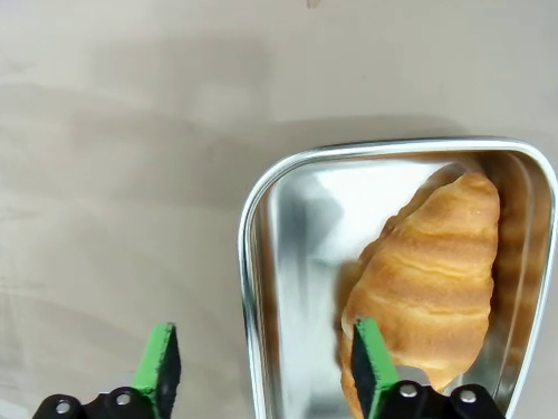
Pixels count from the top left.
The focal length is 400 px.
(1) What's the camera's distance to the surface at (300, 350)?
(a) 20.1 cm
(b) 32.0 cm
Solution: (a) 20.1 cm
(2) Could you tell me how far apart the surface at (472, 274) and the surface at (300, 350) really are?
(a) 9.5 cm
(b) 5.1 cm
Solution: (a) 9.5 cm
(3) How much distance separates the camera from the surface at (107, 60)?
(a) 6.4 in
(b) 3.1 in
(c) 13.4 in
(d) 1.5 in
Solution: (a) 6.4 in
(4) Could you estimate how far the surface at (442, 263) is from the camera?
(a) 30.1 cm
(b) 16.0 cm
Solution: (b) 16.0 cm
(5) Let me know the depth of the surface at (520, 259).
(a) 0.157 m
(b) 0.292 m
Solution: (a) 0.157 m
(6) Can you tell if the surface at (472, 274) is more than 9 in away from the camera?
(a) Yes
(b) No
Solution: (b) No
